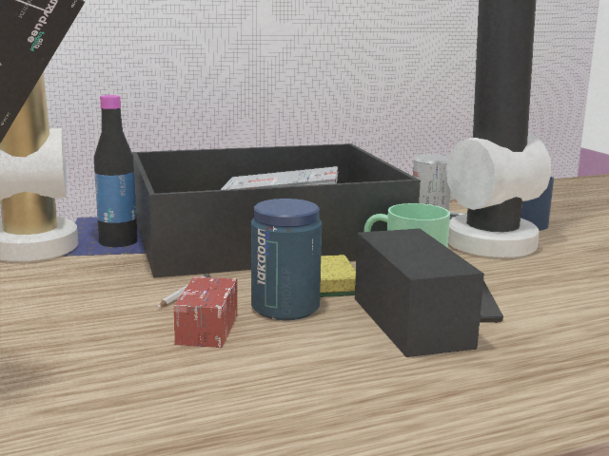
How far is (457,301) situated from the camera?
840 millimetres

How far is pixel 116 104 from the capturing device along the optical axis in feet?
3.74

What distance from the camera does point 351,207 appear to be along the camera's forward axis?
1.12 m

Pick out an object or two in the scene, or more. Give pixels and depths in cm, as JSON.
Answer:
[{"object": "box", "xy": [206, 312], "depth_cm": 84.6}, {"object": "jar", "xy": [285, 258], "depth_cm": 90.4}]

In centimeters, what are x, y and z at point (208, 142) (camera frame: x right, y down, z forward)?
(-21.8, -19.6, 172.7)

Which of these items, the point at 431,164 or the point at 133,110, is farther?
the point at 133,110

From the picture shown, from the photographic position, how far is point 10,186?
1.09 m

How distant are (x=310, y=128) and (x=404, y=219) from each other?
0.81 m

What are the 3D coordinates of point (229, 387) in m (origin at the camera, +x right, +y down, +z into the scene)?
(-0.076, 0.162, 0.773)

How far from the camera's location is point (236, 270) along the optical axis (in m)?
1.09

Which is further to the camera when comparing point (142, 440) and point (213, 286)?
point (213, 286)

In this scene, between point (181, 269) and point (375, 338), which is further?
point (181, 269)

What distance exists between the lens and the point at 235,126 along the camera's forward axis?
174.2cm

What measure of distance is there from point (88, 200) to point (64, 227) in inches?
20.11

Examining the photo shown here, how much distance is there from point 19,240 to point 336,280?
18.44 inches

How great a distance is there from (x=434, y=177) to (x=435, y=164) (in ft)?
0.07

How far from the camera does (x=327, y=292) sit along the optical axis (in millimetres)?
1007

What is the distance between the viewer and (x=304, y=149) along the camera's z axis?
1.38 meters
